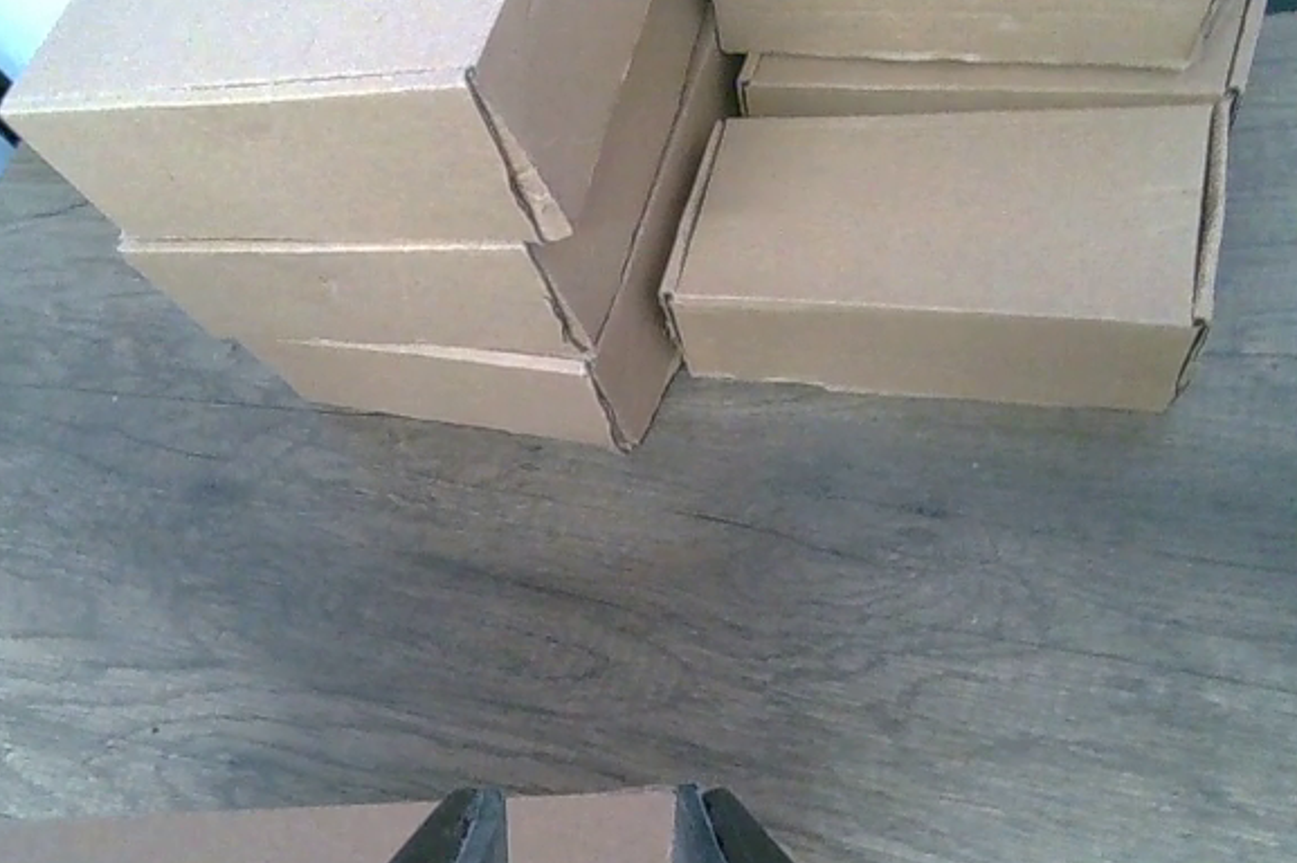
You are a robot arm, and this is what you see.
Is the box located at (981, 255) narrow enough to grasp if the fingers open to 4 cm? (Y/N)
N.
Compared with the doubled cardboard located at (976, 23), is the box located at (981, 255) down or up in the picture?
Down.
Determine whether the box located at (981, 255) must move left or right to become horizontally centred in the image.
Left.
